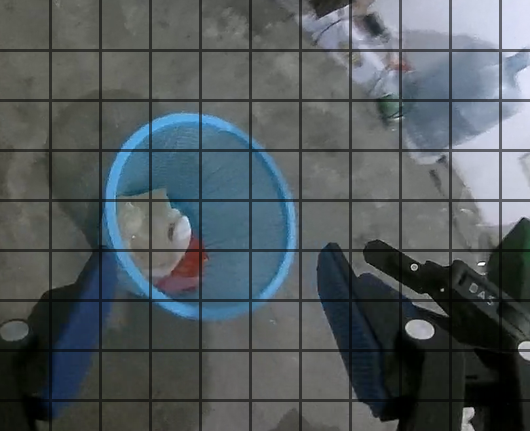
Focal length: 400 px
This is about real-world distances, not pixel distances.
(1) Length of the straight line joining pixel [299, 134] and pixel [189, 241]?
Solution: My estimate is 41.6cm.
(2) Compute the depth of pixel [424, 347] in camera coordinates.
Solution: Its depth is about 7.7cm.
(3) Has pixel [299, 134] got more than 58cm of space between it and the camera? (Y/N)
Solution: Y
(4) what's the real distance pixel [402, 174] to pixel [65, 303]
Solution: Looks like 114.8cm.
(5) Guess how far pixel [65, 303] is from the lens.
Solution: Roughly 8.5cm from the viewpoint.
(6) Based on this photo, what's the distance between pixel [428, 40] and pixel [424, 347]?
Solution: Estimated: 133.4cm.
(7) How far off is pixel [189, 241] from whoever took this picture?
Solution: About 61.8cm from the camera.
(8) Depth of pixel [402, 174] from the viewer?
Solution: About 113.1cm.
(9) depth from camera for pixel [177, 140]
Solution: The camera is 49.7cm from pixel [177, 140].
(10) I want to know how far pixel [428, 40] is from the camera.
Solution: Maybe 115.9cm.
